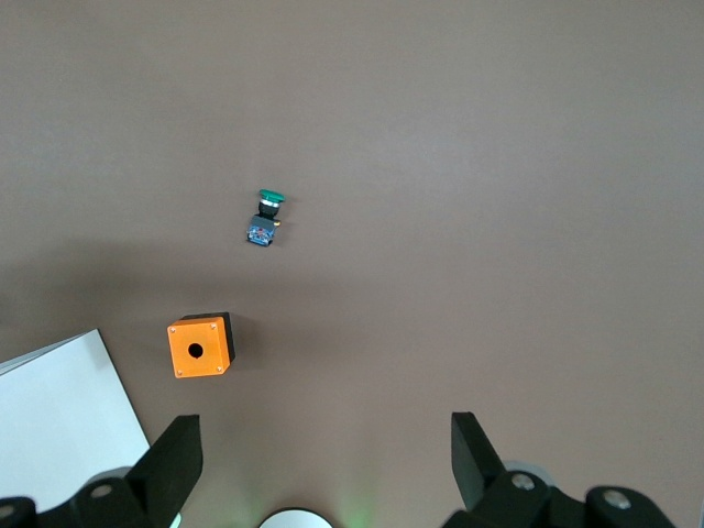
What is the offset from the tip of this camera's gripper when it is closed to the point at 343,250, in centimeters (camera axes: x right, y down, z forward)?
(-0.5, -8.3, 48.6)

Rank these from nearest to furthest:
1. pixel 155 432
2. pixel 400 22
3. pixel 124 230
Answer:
pixel 400 22 < pixel 124 230 < pixel 155 432

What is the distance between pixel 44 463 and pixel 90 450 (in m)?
0.078

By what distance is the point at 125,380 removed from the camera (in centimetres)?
67.9

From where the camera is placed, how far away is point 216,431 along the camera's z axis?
693 millimetres

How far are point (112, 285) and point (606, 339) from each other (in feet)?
2.562

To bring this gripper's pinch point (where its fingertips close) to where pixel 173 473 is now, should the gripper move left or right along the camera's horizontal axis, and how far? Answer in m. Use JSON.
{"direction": "left", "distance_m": 0.043}

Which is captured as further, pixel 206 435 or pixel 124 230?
pixel 206 435

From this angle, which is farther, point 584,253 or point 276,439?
point 276,439

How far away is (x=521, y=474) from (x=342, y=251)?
1.804 feet

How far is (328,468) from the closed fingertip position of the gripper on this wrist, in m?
0.606

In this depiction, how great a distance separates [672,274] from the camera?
65.5 centimetres

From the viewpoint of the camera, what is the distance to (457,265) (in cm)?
65.3

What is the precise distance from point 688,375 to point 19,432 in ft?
3.059

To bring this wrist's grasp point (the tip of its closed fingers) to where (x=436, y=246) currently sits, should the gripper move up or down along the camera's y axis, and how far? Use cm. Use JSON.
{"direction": "up", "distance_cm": 8.8}

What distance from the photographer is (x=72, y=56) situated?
60.9 centimetres

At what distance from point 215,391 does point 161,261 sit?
0.223 m

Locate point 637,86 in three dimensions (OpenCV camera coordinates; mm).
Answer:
(413, -262, 615)

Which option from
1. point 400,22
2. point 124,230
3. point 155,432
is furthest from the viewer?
point 155,432

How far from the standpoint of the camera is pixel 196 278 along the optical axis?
0.656 m

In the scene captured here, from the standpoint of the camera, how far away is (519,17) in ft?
1.971

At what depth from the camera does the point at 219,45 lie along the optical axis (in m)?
0.607

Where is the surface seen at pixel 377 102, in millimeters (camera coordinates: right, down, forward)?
(34, -237, 618)

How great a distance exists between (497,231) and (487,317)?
0.134m

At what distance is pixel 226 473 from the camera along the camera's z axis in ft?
2.311

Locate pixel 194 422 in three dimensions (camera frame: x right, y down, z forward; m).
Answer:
(-0.054, 0.053, 0.144)

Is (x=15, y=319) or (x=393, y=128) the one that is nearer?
(x=393, y=128)
